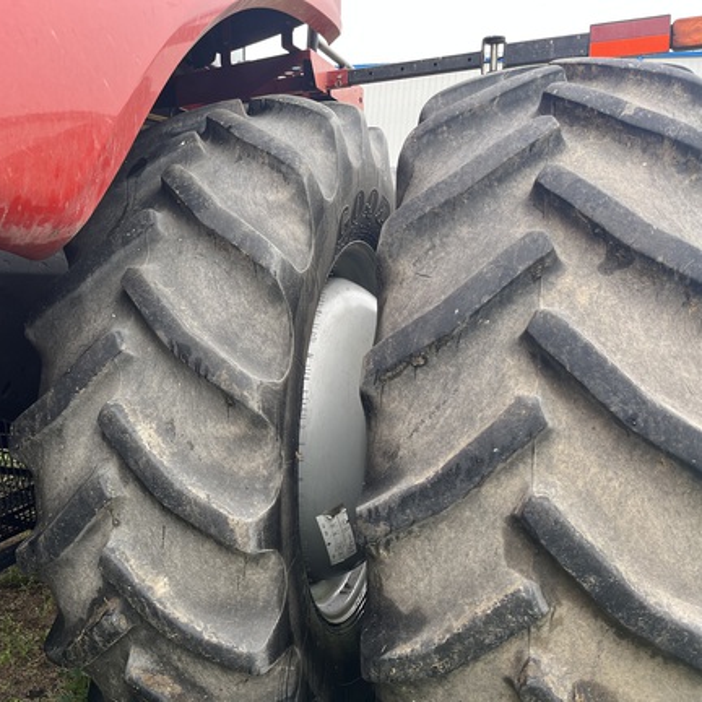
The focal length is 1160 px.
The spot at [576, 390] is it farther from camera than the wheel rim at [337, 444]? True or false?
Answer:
False
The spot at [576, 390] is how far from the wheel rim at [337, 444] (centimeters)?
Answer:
Around 90.2 centimeters
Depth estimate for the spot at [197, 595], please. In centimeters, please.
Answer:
Around 274.2 centimeters
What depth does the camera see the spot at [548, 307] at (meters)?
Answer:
Around 2.552 meters
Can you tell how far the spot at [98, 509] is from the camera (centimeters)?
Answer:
Around 272.8 centimeters
